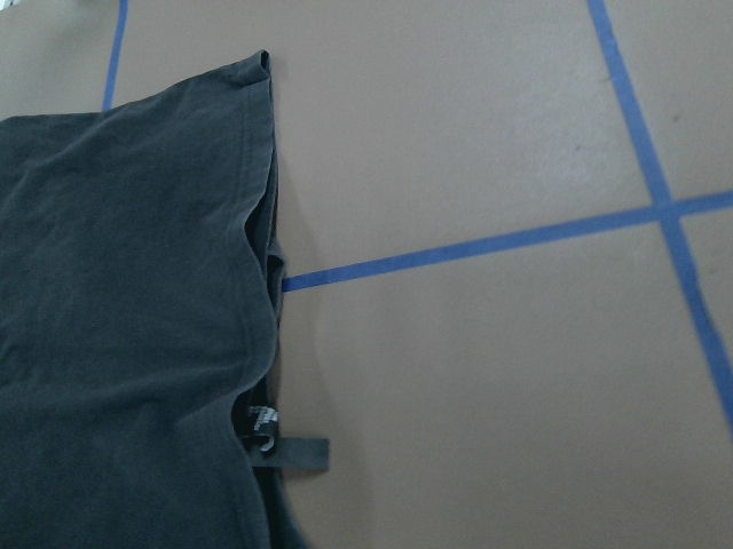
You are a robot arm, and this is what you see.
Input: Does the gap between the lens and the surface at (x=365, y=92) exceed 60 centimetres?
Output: no
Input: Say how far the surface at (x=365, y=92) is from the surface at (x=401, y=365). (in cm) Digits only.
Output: 20.1
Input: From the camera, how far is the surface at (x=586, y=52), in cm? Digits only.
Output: 33.6
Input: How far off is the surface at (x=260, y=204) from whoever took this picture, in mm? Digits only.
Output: 358
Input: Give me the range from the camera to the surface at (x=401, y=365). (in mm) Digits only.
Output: 295
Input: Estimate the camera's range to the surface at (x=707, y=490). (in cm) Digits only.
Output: 23.3
